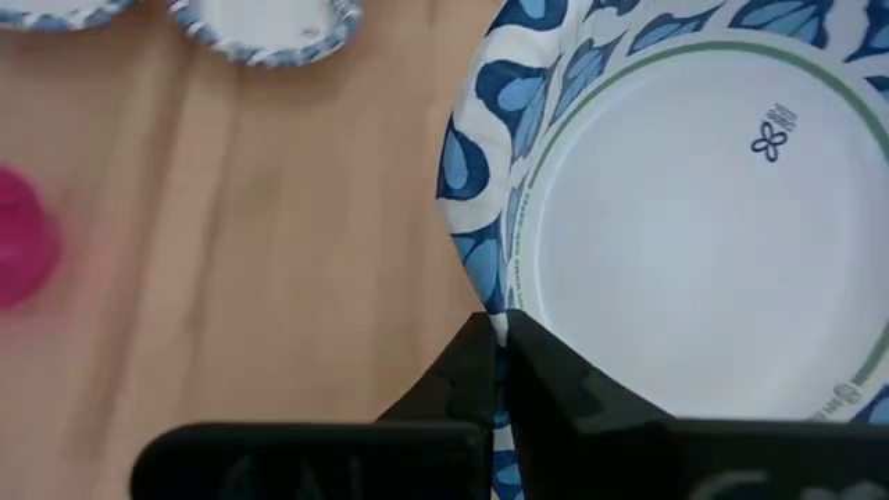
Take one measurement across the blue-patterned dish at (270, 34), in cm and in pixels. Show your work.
Real size ≈ 15.4 cm
Opposite edges: (189, 34), (354, 34)
Size in pixels = 354 - 189 = 165 px
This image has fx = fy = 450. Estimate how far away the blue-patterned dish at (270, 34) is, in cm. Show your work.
Distance from the camera = focal length * real size / size in pixels = 450 * 15.4 / 165 = 42.0 cm
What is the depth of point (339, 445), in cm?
3.5
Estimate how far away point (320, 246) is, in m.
0.413
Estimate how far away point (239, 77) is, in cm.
44.5
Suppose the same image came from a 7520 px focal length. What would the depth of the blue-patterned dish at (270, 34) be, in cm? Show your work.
Distance from the camera = focal length * real size / size in pixels = 7520 * 15.4 / 165 = 701.9 cm
